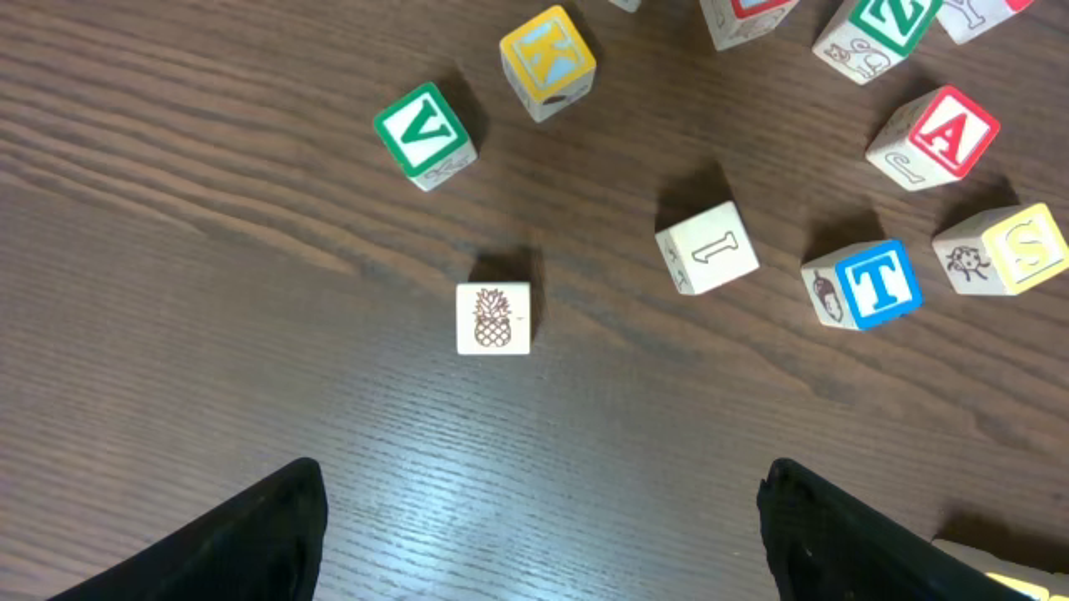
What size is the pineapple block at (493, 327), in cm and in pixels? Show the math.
Real size ≈ 3.0 cm
Edges: (493, 282), (493, 354)
Size in the image = 354 − 282 = 72 px
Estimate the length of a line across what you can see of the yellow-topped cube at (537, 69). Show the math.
Real size ≈ 3.3 cm
Edges: (513, 84), (583, 42)
Size in the image = √((583 − 513)² + (84 − 42)²) = 82 px
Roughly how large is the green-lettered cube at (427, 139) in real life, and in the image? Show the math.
Real size ≈ 3.6 cm
Edges: (401, 100), (450, 174)
Size in the image = √((450 − 401)² + (174 − 100)²) = 89 px
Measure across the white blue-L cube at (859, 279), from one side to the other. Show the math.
Real size ≈ 3.4 cm
Edges: (848, 248), (877, 324)
Size in the image = √((877 − 848)² + (324 − 248)²) = 81 px
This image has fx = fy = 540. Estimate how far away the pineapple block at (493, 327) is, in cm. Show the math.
Distance from the camera = focal length × real size ÷ size in the image = 540 × 3.0 ÷ 72 = 22.5 cm
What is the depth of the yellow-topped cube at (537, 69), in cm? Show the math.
Distance from the camera = focal length × real size ÷ size in the image = 540 × 3.3 ÷ 82 = 21.7 cm
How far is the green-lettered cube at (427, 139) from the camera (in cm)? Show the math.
Distance from the camera = focal length × real size ÷ size in the image = 540 × 3.6 ÷ 89 = 21.8 cm
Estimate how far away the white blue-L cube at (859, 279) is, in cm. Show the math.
Distance from the camera = focal length × real size ÷ size in the image = 540 × 3.4 ÷ 81 = 22.7 cm
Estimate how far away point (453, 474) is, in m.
0.257
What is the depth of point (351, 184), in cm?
25.4
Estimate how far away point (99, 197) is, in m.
0.254
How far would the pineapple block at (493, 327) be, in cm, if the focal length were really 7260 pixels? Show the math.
Distance from the camera = focal length × real size ÷ size in the image = 7260 × 3.0 ÷ 72 = 302.5 cm
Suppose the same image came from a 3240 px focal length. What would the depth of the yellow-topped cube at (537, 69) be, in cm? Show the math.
Distance from the camera = focal length × real size ÷ size in the image = 3240 × 3.3 ÷ 82 = 130.4 cm
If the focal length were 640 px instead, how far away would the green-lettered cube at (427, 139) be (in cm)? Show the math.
Distance from the camera = focal length × real size ÷ size in the image = 640 × 3.6 ÷ 89 = 25.9 cm
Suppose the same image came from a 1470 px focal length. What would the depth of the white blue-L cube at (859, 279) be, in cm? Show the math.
Distance from the camera = focal length × real size ÷ size in the image = 1470 × 3.4 ÷ 81 = 61.7 cm
